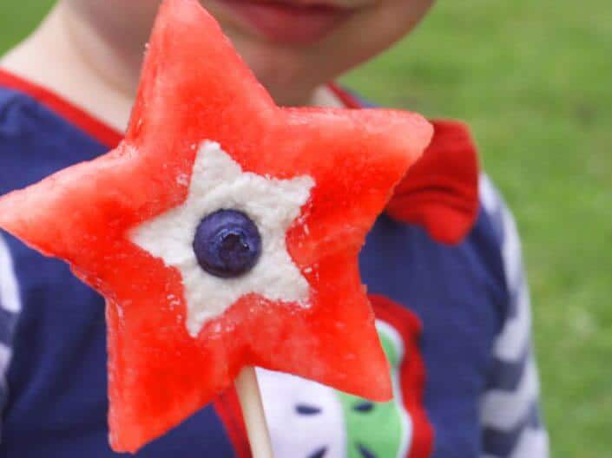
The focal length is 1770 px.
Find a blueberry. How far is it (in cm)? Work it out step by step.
Pixel: (227, 244)
Endpoints: (195, 237), (261, 251)
Span in pixels = √((261 − 195)² + (251 − 237)²) = 67 px
Physical span ≈ 1.5 cm
Distance from the camera = focal length × physical span ÷ span in pixels = 1770 × 1.5 ÷ 67 = 39.6 cm
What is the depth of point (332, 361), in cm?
41.5
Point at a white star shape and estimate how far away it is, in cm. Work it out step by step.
Pixel: (248, 200)
Endpoints: (189, 332), (257, 174)
Span in pixels = √((257 − 189)² + (332 − 174)²) = 172 px
Physical span ≈ 3.9 cm
Distance from the camera = focal length × physical span ÷ span in pixels = 1770 × 3.9 ÷ 172 = 40.1 cm
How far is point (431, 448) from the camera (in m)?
0.55
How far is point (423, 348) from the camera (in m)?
0.56
